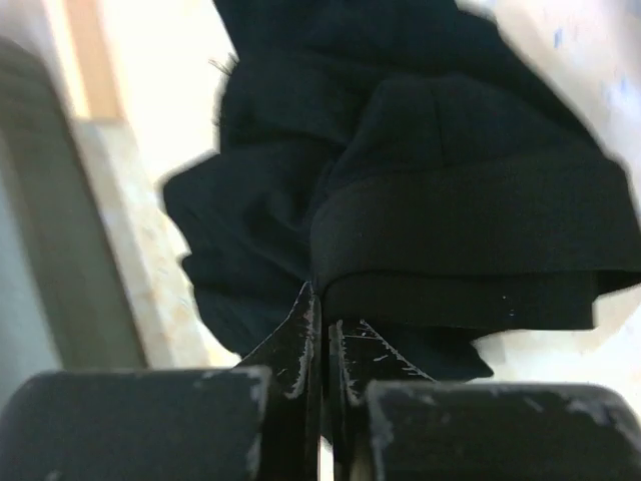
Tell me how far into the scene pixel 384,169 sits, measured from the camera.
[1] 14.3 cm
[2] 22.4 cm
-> 1
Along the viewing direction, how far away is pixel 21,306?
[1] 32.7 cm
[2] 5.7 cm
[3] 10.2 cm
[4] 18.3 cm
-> 1
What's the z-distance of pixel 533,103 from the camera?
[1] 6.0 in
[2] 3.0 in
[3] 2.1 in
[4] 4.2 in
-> 1
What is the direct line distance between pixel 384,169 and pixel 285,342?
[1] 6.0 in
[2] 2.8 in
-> 2
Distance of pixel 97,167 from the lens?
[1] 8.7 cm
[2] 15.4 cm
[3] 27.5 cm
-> 3
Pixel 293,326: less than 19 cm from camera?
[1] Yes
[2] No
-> 1
